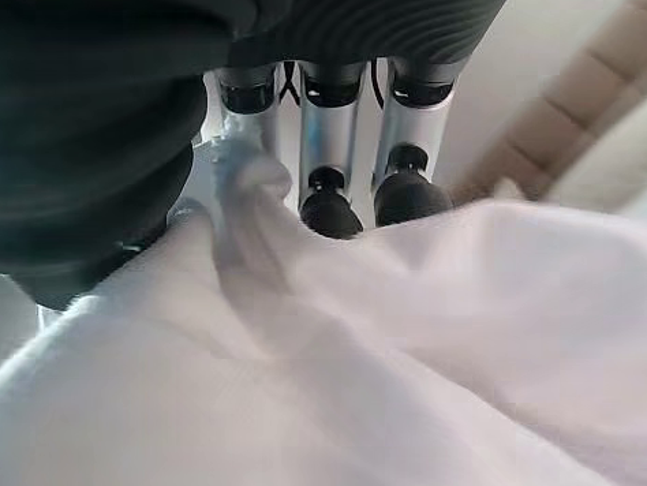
Need the camera-distance difference: the spot at (247,208) minus the spot at (317,391). Round it.

~2 centimeters

Let me know the depth of the spot at (397,10). Round it.

~7 centimeters

Work out how far the spot at (380,478) is from the camera's viewpoint. Round it.

~7 centimeters

Can you tell how far the spot at (144,231) is from the camera? Round it.

~7 centimeters

Tell me the distance from the camera to the spot at (352,403). Round it.

~8 centimeters

I want to know how far the spot at (191,391) is from the camera. Round it.

~6 centimeters

